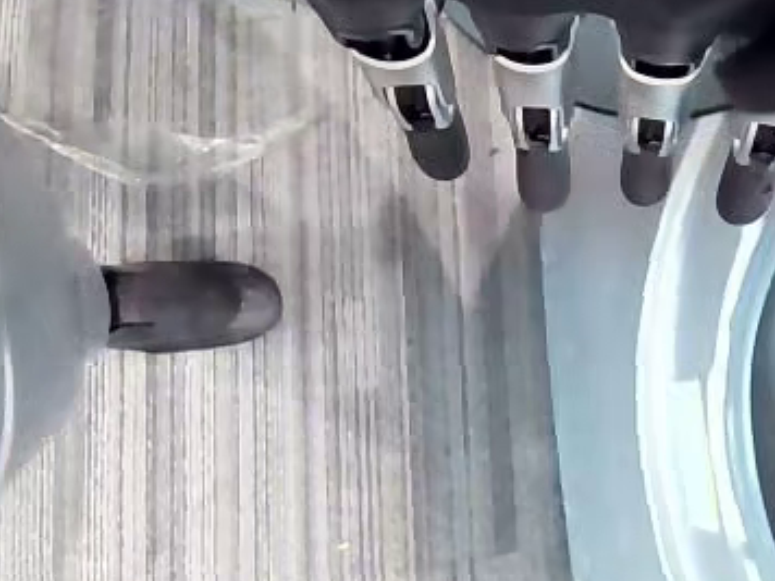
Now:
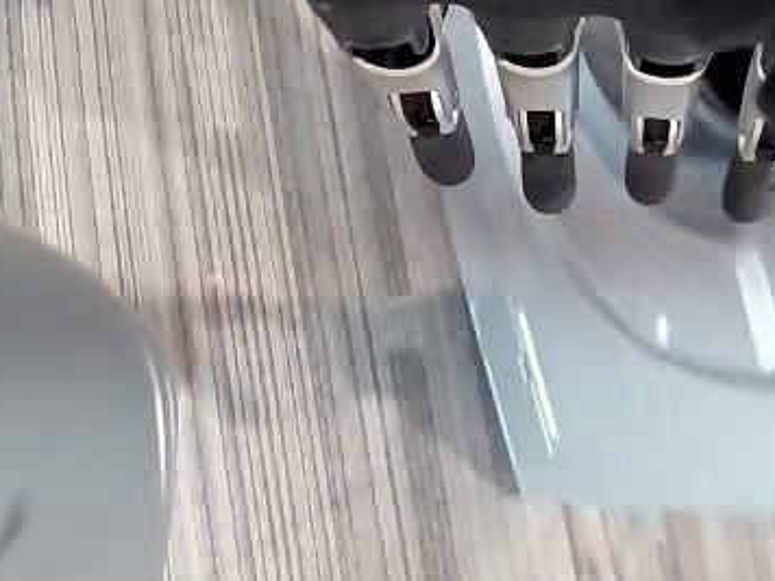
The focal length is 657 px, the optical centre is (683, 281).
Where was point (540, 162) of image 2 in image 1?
on the gripper
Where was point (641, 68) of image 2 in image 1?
on the gripper
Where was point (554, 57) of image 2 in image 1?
on the gripper
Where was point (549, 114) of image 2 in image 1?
on the gripper
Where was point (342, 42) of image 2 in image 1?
on the gripper
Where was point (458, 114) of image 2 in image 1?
on the gripper
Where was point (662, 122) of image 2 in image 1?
on the gripper
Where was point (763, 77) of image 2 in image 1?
on the gripper
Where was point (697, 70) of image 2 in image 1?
on the gripper
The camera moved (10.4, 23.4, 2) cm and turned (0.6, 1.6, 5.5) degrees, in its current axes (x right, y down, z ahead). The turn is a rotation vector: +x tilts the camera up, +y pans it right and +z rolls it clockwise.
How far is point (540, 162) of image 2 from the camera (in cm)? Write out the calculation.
Match in image 1: it moves with the camera, so can't triangulate
Depth by eye ≈ 17.1 cm
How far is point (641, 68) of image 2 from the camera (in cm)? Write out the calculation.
Match in image 1: it moves with the camera, so can't triangulate
Depth by eye ≈ 13.1 cm
